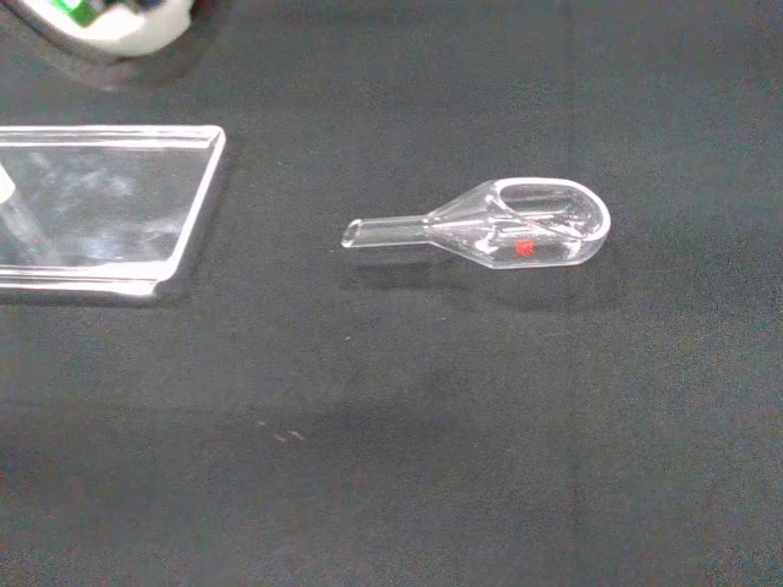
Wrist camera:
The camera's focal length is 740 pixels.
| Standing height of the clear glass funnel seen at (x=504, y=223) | 2.8 cm |
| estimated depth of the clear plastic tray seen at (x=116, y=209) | 35.0 cm |
